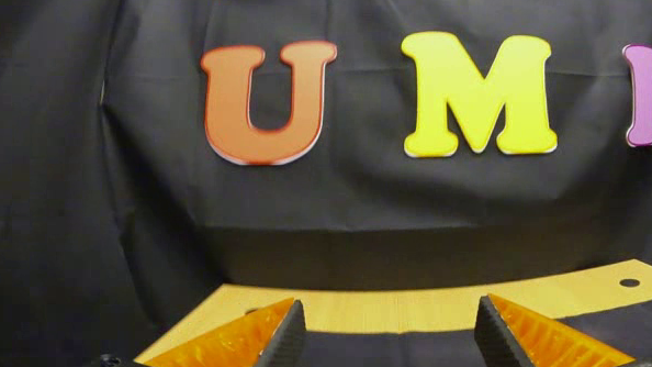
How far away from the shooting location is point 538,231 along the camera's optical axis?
70.1 cm

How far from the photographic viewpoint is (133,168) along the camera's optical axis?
824mm

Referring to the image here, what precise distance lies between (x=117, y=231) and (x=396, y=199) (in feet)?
2.31

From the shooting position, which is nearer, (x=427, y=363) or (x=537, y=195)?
(x=427, y=363)

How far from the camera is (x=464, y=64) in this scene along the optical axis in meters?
0.69

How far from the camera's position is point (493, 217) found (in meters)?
0.71

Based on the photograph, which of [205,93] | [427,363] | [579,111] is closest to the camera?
[427,363]

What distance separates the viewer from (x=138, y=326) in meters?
0.78

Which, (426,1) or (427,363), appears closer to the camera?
(427,363)

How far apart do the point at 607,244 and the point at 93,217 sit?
128.3 cm

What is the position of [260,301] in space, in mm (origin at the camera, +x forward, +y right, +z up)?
(765, -158, -306)

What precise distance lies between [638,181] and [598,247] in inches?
8.66

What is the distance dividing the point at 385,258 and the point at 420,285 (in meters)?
0.12

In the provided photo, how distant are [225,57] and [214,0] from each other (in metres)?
0.21

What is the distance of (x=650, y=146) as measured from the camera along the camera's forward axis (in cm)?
60.2

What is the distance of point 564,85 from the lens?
65.6 centimetres

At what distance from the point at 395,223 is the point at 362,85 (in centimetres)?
35.7

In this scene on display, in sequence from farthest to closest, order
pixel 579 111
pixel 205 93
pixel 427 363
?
pixel 205 93, pixel 579 111, pixel 427 363

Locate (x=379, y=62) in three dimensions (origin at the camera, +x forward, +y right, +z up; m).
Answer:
(0.742, 0.113, 0.310)

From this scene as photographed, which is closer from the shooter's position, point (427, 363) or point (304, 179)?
point (427, 363)

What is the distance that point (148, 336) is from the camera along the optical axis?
79.2 cm

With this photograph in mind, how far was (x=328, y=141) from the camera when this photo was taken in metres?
0.77

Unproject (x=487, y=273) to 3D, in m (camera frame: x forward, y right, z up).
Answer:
(0.742, 0.372, -0.247)
